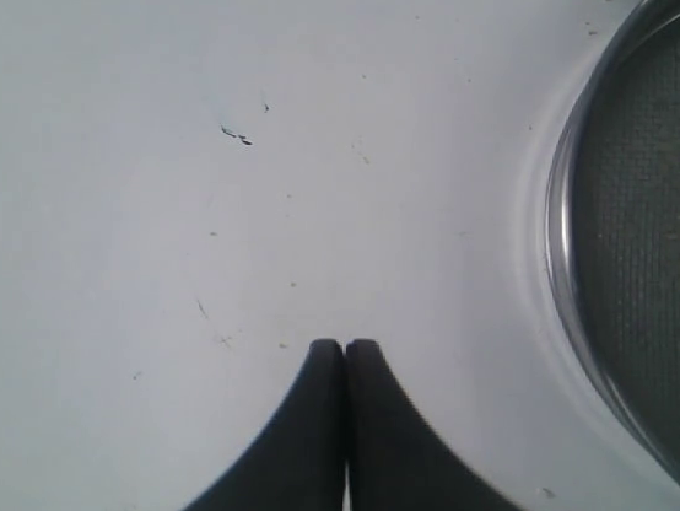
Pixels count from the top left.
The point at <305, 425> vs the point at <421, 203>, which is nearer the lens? the point at <305, 425>
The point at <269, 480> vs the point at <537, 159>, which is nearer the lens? the point at <269, 480>
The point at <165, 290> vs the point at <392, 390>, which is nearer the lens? the point at <392, 390>
